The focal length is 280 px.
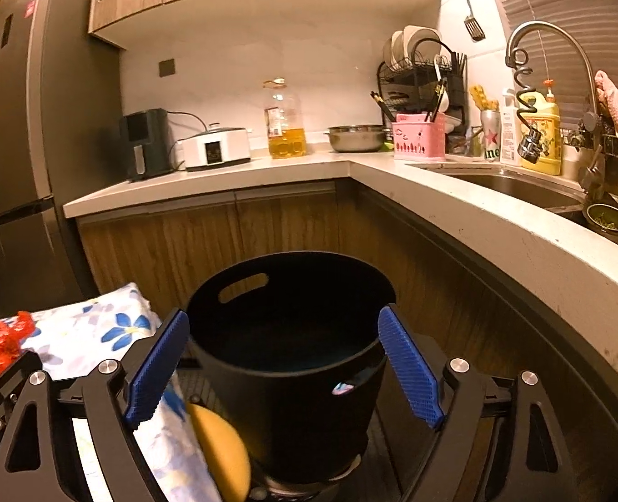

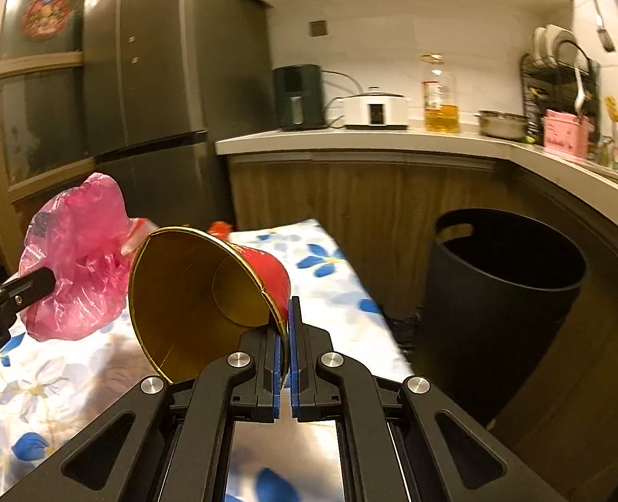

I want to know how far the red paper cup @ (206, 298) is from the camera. 149mm
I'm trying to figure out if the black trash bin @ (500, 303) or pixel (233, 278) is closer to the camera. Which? Pixel (233, 278)
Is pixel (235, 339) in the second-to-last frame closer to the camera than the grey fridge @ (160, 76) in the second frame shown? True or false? True
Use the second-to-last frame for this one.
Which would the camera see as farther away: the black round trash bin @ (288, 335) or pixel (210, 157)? Pixel (210, 157)
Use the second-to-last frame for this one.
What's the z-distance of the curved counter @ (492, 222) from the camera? 220mm
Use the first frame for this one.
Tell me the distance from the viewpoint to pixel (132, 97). 1032mm
